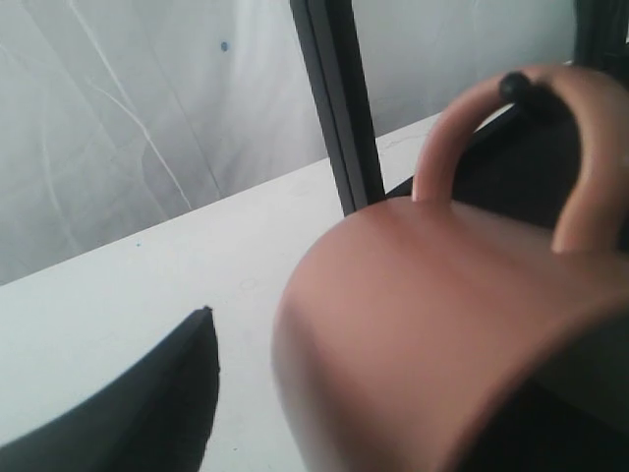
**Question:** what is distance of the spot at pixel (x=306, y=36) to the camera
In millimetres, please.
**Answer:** about 166 mm

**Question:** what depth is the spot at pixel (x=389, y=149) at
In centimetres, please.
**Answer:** about 65.3 cm

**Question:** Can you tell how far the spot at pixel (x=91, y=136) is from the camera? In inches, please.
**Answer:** about 24.6 in

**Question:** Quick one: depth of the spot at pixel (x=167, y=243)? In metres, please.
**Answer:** about 0.584 m

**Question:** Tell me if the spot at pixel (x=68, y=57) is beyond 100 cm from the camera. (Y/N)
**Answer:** N

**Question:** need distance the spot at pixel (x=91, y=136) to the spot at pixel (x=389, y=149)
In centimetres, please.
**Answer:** about 38.8 cm

